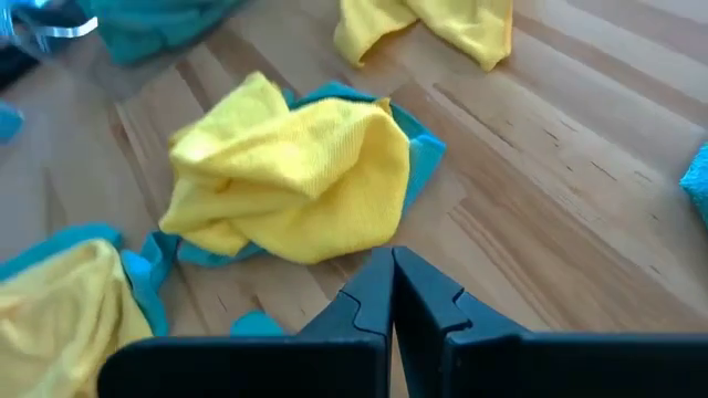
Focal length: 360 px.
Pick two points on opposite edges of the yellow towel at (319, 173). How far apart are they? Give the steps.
Physical span ~ 17.8 cm
Edges: (171, 155), (406, 184)
Span in pixels = sqrt((406 - 171)**2 + (184 - 155)**2) = 237 px
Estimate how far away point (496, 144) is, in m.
0.27
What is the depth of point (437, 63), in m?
0.32
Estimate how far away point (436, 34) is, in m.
0.33
